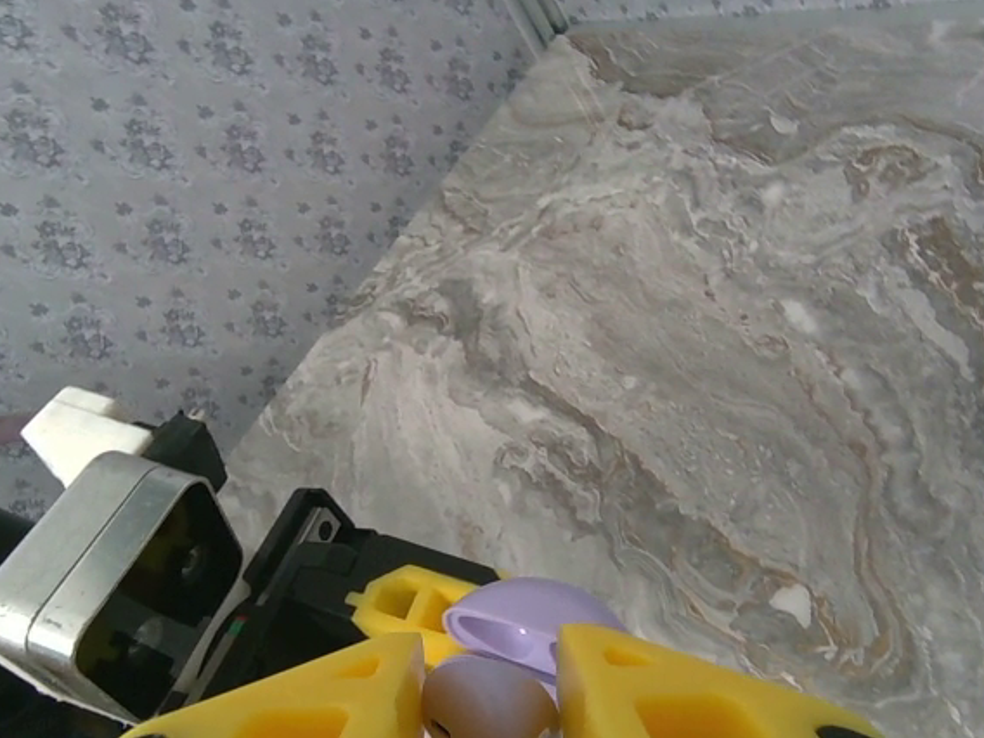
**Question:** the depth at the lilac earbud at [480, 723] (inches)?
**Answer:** around 3.3 inches

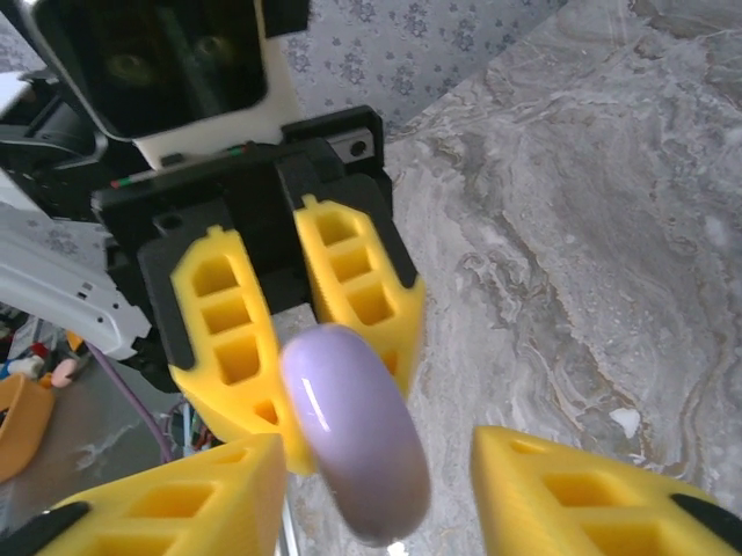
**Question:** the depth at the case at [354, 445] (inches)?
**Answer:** around 3.3 inches

